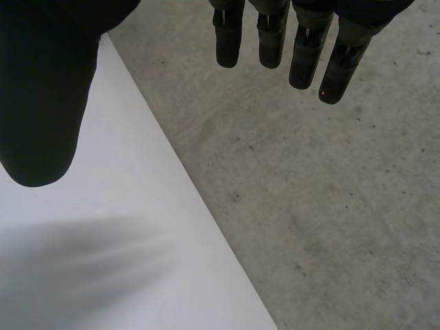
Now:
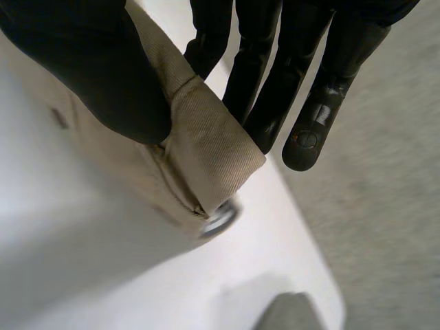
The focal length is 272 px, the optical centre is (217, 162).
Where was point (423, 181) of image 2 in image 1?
[374, 236]
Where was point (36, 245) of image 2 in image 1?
out of view
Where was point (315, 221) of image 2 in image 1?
[273, 295]
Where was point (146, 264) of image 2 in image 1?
out of view
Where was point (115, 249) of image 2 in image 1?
out of view
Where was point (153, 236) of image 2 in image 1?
out of view
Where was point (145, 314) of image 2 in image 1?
out of view
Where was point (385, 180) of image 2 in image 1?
[338, 239]
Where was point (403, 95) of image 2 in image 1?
[340, 152]
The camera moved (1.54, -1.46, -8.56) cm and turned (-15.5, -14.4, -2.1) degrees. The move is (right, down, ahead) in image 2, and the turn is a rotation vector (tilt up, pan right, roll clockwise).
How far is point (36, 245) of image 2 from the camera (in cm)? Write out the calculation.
Same point in image 1: out of view, so can't triangulate
Depth ~ 22.4 cm
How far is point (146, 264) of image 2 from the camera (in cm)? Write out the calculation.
Same point in image 1: out of view, so can't triangulate
Depth ~ 29.5 cm
